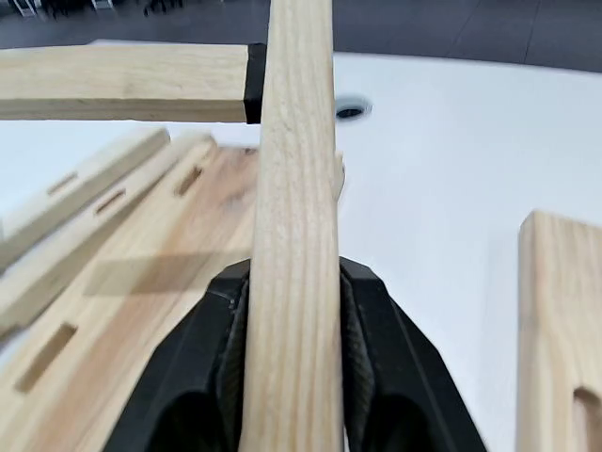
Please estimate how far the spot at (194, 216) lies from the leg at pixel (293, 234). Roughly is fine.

159 mm

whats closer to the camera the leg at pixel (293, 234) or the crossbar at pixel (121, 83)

the leg

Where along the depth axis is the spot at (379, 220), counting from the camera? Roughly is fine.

209 mm

